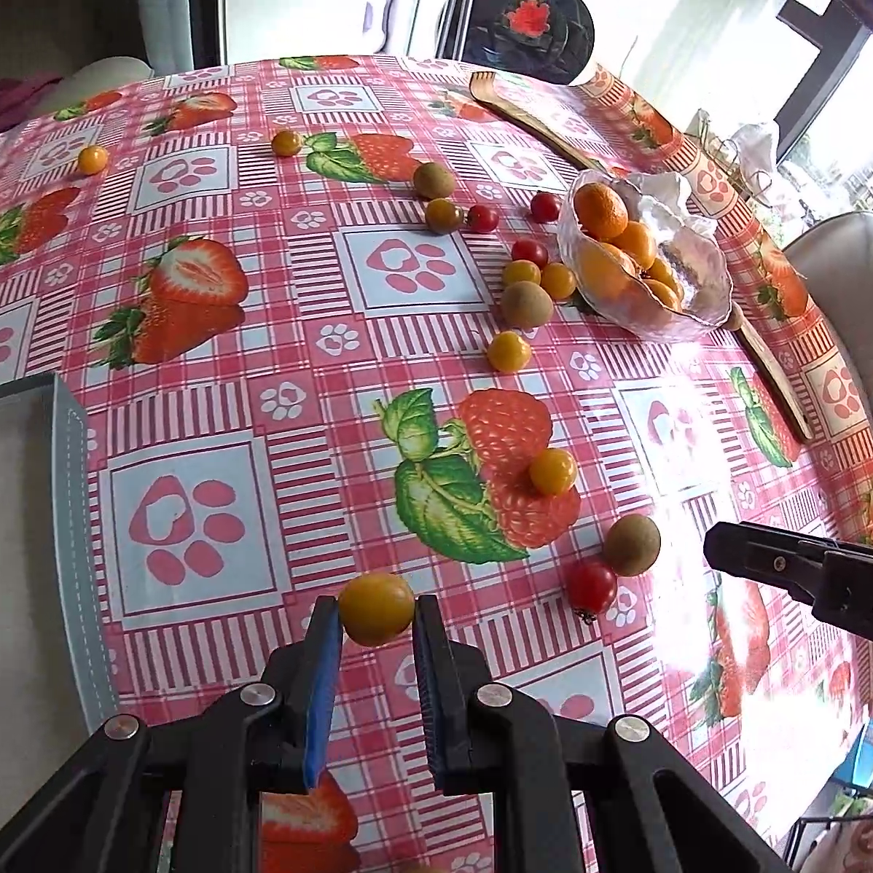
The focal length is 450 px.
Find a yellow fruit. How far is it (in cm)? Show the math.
Pixel: (374, 602)
Opposite edges: (360, 576), (392, 638)
Apparent size = √((392 - 360)² + (638 - 576)²) = 70 px
Physical size ≈ 1.8 cm
Depth = focal length · physical size / apparent size = 450 · 1.8 / 70 = 11.6 cm
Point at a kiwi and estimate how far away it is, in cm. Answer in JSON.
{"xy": [634, 540], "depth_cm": 16.8}
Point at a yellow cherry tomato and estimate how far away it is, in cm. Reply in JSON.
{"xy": [91, 158], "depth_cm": 21.3}
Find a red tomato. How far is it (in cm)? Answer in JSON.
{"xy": [589, 582], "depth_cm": 16.7}
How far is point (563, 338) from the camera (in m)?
0.22
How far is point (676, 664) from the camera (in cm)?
17.6
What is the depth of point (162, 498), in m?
0.17
